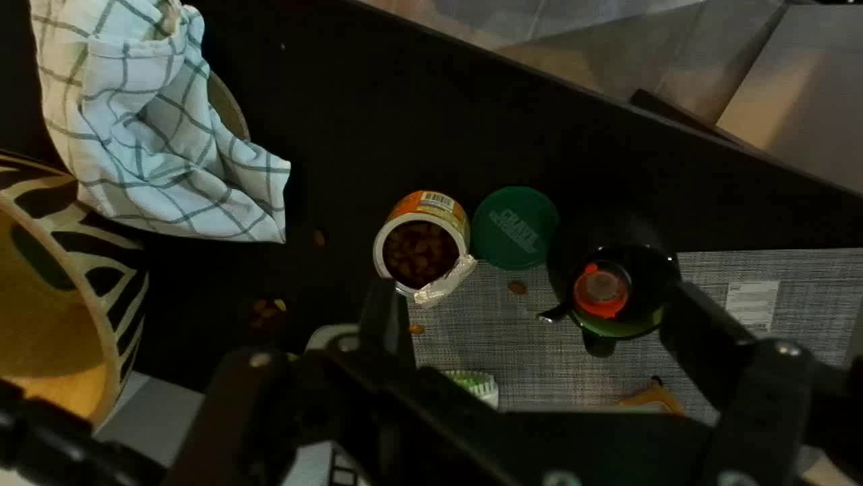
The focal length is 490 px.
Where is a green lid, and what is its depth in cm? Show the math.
Position in the image: (516, 227)
Edge pixels: (500, 269), (526, 186)
Apparent size = sqrt((526 - 500)^2 + (269 - 186)^2) = 87 px
Physical size ≈ 9.1 cm
Depth = focal length * physical size / apparent size = 490 * 9.1 / 87 = 51.3 cm
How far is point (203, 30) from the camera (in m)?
0.433
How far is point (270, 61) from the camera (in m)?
0.454
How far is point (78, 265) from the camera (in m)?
0.402
